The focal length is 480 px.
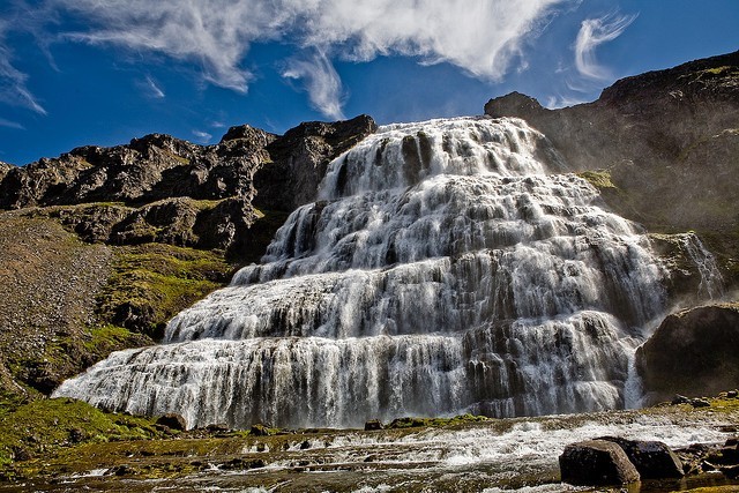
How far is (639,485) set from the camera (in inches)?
462

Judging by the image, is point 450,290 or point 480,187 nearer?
point 450,290

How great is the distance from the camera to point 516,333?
36250 millimetres

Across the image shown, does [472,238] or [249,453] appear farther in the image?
[472,238]

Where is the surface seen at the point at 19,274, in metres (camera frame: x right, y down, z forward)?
(-39.61, 3.13, 54.28)

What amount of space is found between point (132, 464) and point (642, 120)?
8444 centimetres

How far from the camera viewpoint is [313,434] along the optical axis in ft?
88.2

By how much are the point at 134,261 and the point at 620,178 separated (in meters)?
68.6

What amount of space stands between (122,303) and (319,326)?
2508cm

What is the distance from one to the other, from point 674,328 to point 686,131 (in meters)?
53.9

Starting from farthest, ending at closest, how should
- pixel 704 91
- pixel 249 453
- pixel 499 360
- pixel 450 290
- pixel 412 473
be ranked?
pixel 704 91 > pixel 450 290 > pixel 499 360 > pixel 249 453 > pixel 412 473

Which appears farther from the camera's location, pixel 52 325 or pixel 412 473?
pixel 52 325

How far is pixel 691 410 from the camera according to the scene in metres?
22.8

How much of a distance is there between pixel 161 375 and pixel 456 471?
2967 cm

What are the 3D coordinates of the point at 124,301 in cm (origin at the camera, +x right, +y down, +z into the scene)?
(-2777, 627, 5434)

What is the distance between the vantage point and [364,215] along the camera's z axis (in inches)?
2589

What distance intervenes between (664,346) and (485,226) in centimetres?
2153

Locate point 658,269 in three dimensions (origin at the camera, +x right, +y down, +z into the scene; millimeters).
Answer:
(24997, 1996, 41500)

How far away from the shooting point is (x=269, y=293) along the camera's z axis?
2076 inches

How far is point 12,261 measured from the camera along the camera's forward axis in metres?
56.8

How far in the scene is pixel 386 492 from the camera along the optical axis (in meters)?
14.3

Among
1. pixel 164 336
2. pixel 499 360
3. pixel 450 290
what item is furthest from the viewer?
pixel 164 336

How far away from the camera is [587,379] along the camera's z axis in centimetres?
3391
